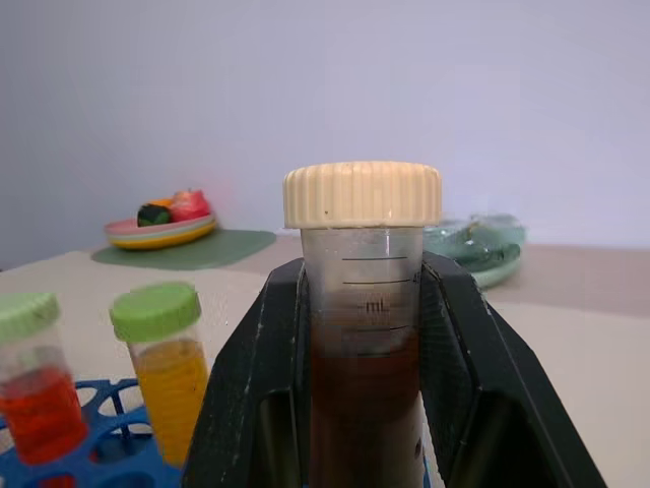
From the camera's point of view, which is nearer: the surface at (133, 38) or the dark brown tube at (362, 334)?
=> That's the dark brown tube at (362, 334).
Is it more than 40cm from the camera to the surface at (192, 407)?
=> No
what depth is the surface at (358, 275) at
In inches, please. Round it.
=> Around 3in.
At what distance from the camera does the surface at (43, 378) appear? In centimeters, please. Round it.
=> 17cm from the camera.
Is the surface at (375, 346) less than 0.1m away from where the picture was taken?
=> Yes
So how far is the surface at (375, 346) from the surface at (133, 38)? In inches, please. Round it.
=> Roughly 35in in a straight line.
